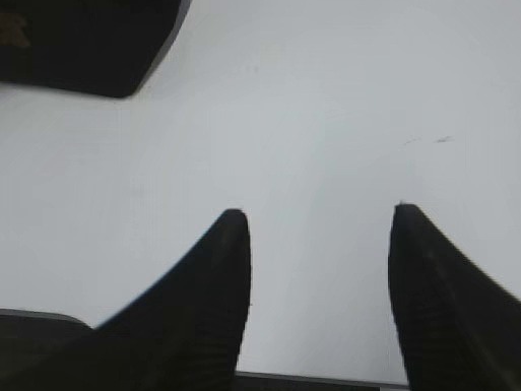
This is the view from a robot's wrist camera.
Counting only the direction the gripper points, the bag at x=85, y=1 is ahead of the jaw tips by 24 centimeters.
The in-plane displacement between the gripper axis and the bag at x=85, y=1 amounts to 15 centimeters to the left and 2 centimeters up.
